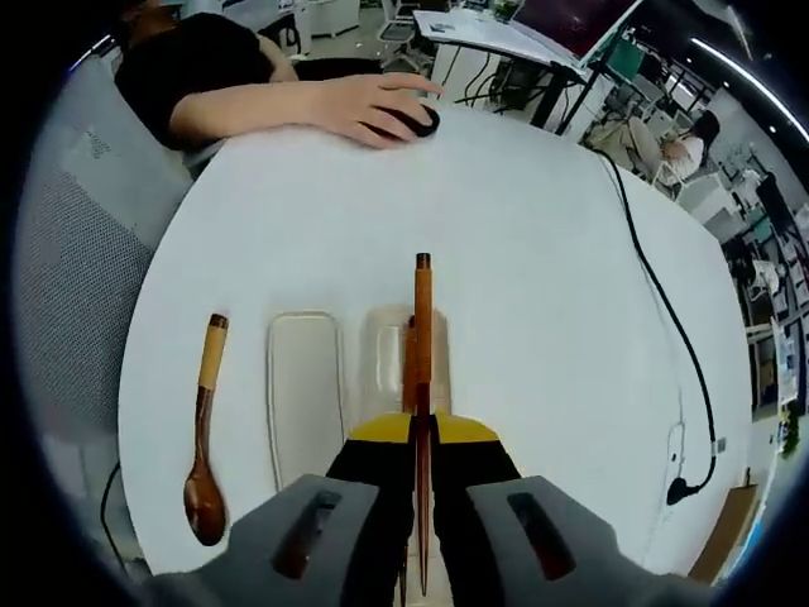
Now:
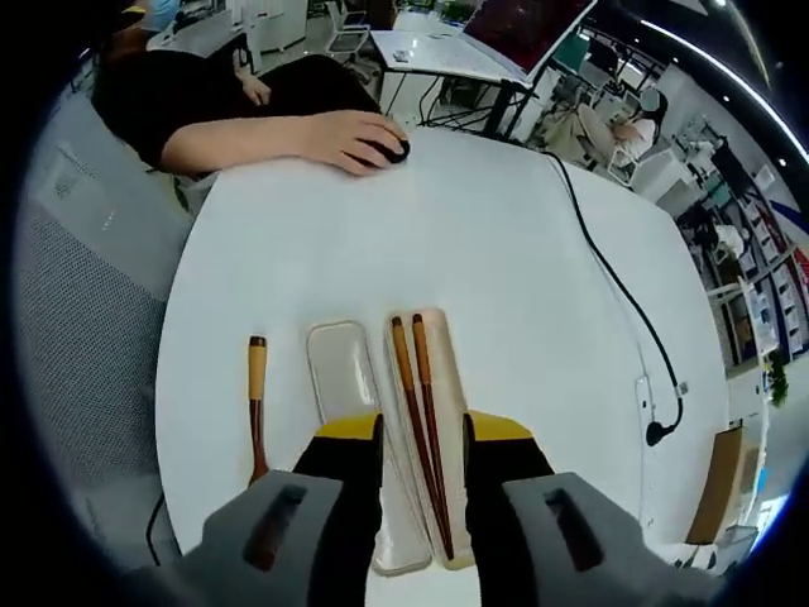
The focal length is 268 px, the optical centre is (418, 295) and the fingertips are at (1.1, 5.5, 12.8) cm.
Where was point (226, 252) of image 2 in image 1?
[212, 221]
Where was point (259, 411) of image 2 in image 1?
[207, 402]
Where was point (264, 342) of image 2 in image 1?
[225, 323]
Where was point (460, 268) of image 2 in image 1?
[480, 262]
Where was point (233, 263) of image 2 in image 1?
[216, 233]
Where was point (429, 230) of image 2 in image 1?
[447, 214]
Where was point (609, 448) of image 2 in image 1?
[624, 506]
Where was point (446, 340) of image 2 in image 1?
[442, 345]
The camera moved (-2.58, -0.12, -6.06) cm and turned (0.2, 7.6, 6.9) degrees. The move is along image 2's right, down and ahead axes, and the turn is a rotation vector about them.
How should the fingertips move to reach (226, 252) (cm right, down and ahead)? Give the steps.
Match in image 1: (212, 221)
Lens distortion: too large to triangulate
Depth by eye ≈ 22.9 cm
Right of the camera ≈ -20.4 cm
Down from the camera ≈ -4.6 cm
Offset = (right, down, depth) - fingertips = (-20.4, -4.6, 22.9) - (1.1, 5.5, 12.8) = (-21.5, -10.1, 10.1) cm
If I closed now, would that point be between the fingertips? no
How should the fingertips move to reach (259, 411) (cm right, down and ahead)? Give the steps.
Match in image 1: (207, 402)
Lens distortion: too large to triangulate
Depth by eye ≈ 17.4 cm
Right of the camera ≈ -12.9 cm
Down from the camera ≈ 9.5 cm
Offset = (right, down, depth) - fingertips = (-12.9, 9.5, 17.4) - (1.1, 5.5, 12.8) = (-14.0, 4.0, 4.6) cm
If I closed now, would that point be between the fingertips? no
